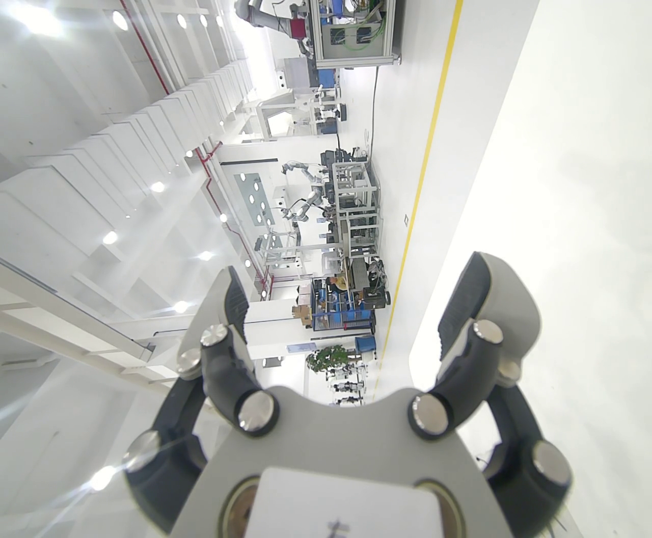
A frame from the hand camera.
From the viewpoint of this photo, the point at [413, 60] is 7 feet away.
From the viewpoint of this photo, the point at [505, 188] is 1 foot away.
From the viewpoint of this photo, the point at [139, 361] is 14 feet away.
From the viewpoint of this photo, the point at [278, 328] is 20 feet away.
